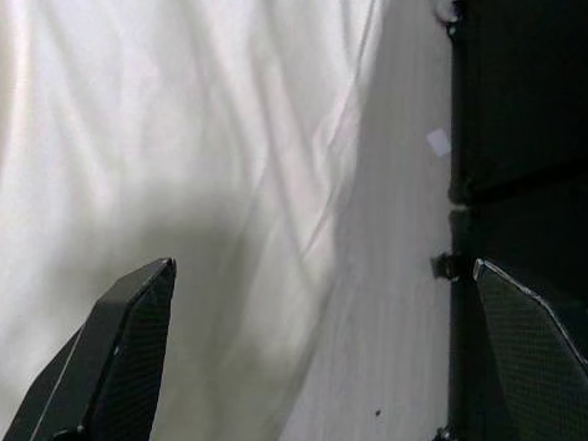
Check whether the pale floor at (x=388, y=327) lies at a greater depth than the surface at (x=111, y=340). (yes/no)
Yes

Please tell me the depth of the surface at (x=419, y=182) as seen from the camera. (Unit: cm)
87.5

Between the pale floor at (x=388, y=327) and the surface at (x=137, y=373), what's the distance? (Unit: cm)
76.6

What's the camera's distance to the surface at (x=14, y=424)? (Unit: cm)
6.7

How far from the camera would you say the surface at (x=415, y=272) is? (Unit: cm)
85.0

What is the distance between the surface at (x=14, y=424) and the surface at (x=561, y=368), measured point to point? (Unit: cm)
7.9

